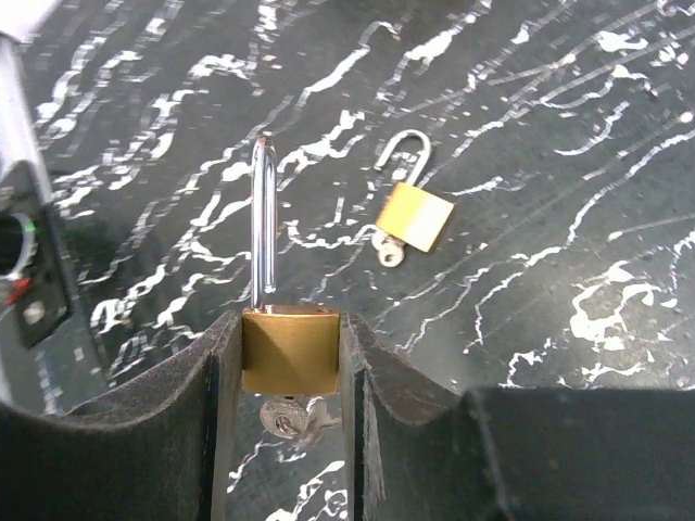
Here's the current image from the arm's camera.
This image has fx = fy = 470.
Prompt: Give me the range from the camera to the surface at [149, 39].
A) 1.953 m
B) 4.184 m
C) 0.911 m
D) 0.425 m
Response: D) 0.425 m

Prompt: hey which is further back, the surface at [327, 165] or the surface at [167, 154]
A) the surface at [327, 165]
B) the surface at [167, 154]
Response: B) the surface at [167, 154]

Prompt: Could you estimate how far the surface at [318, 180] is from the camera?
A) 0.321 m
B) 0.660 m
C) 0.156 m
Response: A) 0.321 m

